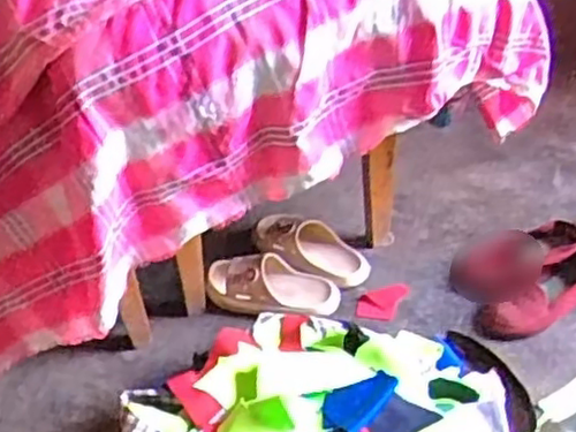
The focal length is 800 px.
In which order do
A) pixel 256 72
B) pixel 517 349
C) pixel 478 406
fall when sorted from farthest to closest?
pixel 517 349 → pixel 478 406 → pixel 256 72

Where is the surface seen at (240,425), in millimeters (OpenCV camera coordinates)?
(-62, 271, 1023)

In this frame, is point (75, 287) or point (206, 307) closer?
point (75, 287)

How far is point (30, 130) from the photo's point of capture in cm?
91.7

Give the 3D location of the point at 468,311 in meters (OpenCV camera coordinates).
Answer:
(0.289, 0.154, 1.282)

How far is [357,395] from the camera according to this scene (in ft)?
3.485

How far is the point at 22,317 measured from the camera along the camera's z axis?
106.2 cm

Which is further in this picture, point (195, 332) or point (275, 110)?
point (195, 332)

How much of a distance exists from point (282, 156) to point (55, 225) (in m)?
0.294

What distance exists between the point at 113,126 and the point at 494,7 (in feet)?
1.692

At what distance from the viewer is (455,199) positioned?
147.1 centimetres

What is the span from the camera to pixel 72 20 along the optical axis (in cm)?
86.6

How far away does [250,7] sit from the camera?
2.935 feet

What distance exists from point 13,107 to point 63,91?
64mm

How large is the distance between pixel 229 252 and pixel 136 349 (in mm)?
257

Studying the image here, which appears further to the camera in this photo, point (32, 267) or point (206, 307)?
point (206, 307)

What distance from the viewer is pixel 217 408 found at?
1.056 metres

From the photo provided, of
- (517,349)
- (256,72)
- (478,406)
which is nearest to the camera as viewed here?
(256,72)

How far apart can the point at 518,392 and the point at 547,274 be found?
0.778 ft

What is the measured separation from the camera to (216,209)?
1.032m

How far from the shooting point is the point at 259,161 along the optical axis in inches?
39.53

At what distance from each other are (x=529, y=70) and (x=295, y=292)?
0.488 metres

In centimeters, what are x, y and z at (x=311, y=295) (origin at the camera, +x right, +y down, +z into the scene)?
(3.8, 12.9, 129.7)
